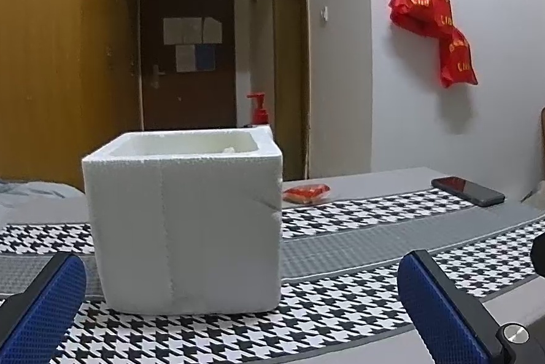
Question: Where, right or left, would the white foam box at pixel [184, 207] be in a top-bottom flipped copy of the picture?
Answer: Left.

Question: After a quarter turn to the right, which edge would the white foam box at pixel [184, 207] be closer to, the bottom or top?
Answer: Top.

